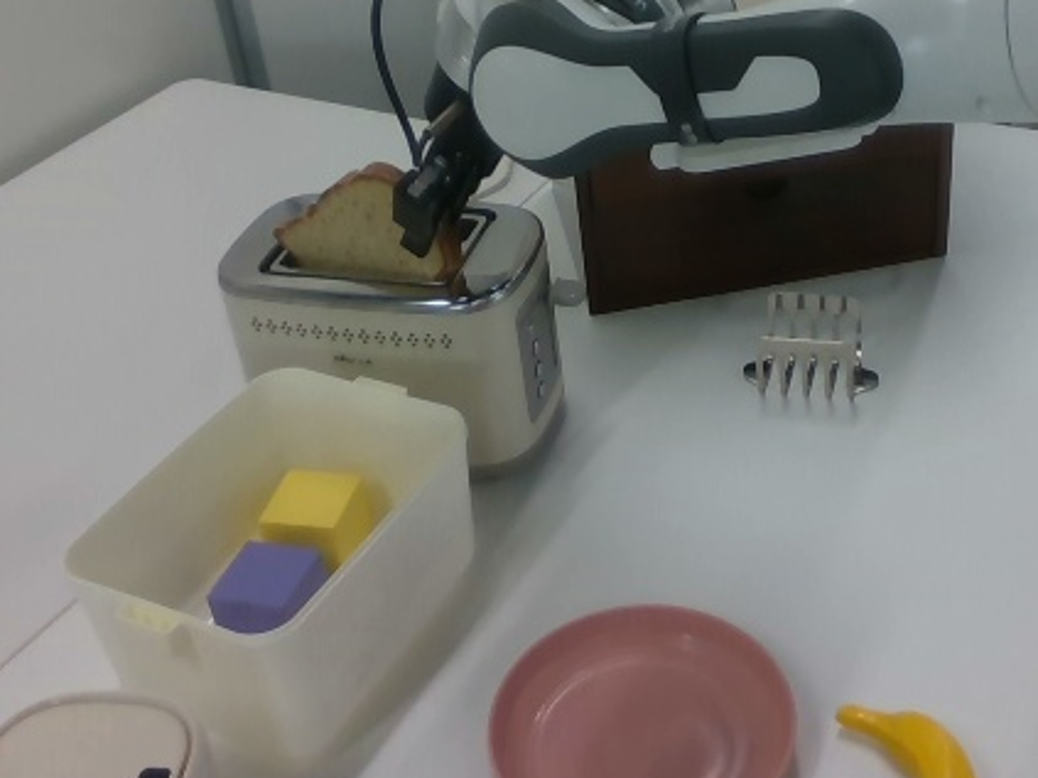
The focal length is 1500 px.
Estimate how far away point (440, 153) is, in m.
1.009
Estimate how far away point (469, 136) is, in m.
0.990
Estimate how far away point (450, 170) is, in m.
1.013
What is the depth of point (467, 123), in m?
0.983
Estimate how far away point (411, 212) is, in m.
1.023
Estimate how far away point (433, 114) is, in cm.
99.8
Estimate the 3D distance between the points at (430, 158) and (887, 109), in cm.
38.9
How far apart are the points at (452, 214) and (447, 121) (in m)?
0.147
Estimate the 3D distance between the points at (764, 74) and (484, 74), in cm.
16.5
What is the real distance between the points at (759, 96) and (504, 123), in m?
0.152
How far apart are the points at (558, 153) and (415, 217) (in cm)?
23.8
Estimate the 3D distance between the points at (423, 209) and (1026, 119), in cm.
43.4
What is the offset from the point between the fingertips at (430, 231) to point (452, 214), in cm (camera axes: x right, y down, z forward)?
1.6, -1.3, 0.7
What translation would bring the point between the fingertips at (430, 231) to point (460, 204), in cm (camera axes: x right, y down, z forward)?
2.2, -2.0, -0.3
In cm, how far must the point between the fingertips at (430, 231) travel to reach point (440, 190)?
7.1
